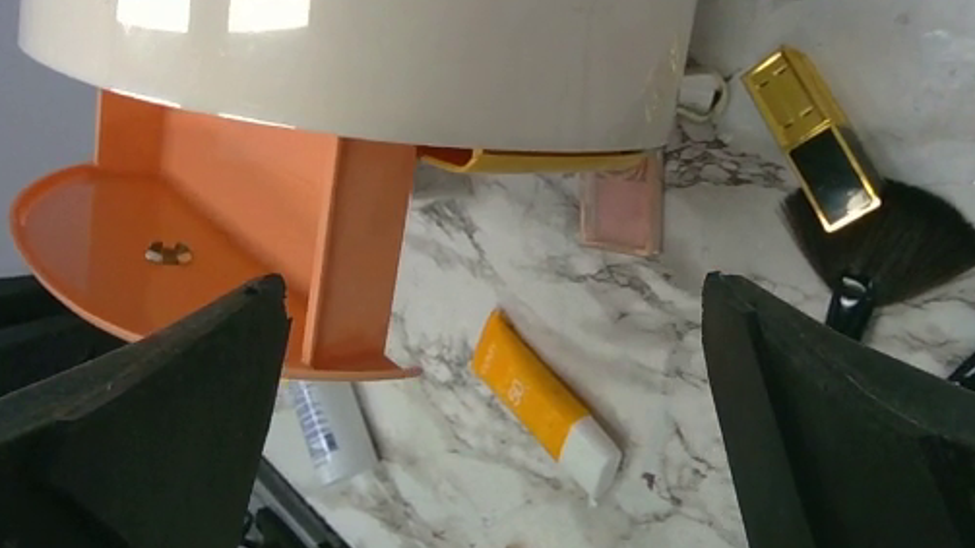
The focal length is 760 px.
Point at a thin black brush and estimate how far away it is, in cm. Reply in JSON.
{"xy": [915, 244], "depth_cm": 28.7}
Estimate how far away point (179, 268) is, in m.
0.256
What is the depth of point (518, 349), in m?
0.440
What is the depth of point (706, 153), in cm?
35.7
